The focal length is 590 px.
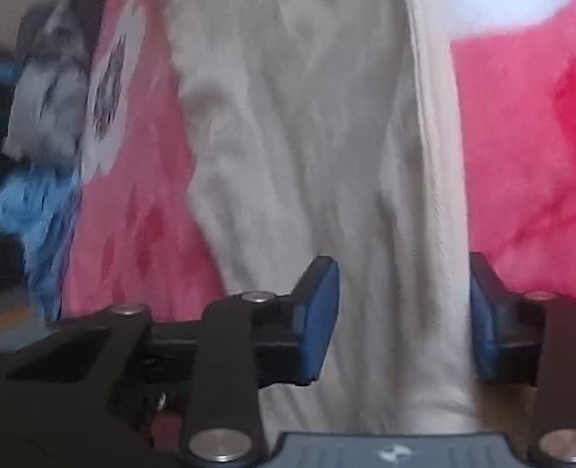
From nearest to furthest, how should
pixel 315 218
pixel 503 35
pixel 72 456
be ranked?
pixel 72 456 < pixel 503 35 < pixel 315 218

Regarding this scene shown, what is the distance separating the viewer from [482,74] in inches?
7.40

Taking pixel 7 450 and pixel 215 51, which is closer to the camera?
pixel 7 450

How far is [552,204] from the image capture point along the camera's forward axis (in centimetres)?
16.7

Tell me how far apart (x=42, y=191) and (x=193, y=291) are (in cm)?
52.1

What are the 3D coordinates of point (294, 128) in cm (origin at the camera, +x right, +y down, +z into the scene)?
(0.2, -4.6, 26.2)

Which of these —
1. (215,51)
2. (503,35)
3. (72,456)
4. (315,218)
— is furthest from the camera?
(215,51)

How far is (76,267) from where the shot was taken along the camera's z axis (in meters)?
0.710

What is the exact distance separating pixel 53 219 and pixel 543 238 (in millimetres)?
703

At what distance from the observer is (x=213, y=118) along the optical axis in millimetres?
336

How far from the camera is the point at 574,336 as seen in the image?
0.082 metres

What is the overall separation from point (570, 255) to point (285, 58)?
167mm

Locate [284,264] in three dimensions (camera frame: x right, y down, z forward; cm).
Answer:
(-0.2, 1.3, 25.9)

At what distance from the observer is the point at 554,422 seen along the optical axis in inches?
2.49

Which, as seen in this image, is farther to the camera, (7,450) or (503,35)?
(503,35)

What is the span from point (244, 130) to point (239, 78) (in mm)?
34

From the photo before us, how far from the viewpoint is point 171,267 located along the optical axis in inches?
16.74

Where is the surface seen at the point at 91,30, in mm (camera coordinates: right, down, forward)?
(-317, -304, 869)

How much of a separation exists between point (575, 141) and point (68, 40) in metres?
0.836

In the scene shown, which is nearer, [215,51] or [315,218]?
[315,218]

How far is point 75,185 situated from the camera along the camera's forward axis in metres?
0.765

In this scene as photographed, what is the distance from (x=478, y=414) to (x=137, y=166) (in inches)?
18.08

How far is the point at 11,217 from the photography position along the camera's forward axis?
81.6 centimetres
